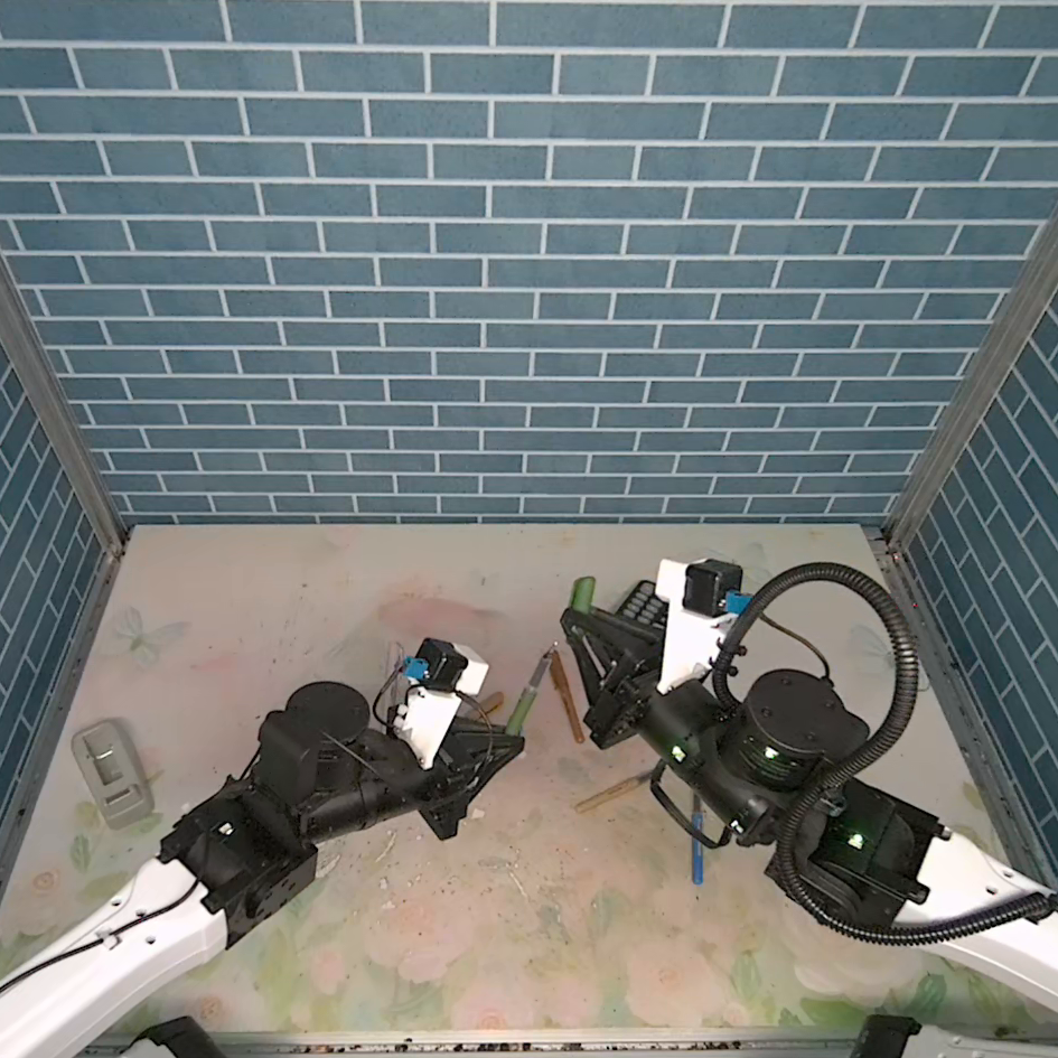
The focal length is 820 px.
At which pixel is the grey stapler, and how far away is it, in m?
(106, 752), 0.969 m
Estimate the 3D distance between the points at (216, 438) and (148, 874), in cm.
75.8
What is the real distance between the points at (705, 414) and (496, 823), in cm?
60.5
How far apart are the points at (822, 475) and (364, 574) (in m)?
0.679
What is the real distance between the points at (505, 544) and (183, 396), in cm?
49.1
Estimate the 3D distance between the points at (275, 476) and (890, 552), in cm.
93.1
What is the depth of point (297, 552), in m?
1.219
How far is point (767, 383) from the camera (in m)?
1.082
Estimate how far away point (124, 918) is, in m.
0.492
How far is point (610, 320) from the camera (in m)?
1.005
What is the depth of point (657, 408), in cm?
109.8
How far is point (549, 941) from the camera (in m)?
0.860
